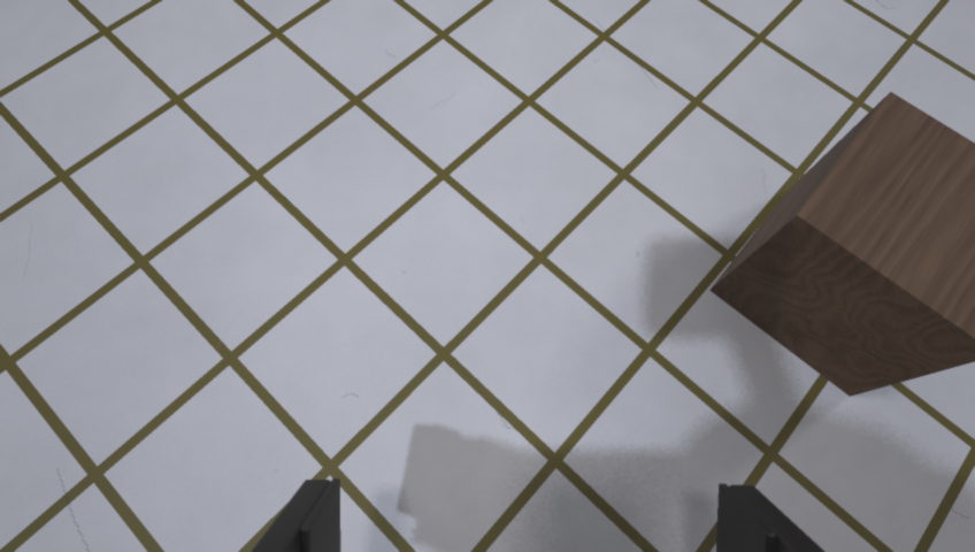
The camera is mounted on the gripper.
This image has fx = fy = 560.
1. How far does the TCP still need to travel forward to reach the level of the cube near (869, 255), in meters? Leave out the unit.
0.023
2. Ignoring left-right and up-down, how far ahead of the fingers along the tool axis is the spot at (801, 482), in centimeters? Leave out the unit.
5.1
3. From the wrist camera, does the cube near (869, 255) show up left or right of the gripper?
right
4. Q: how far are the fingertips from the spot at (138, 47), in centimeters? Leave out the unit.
24.1
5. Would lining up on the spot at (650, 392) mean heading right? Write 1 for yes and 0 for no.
1
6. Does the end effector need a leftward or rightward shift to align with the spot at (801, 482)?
right
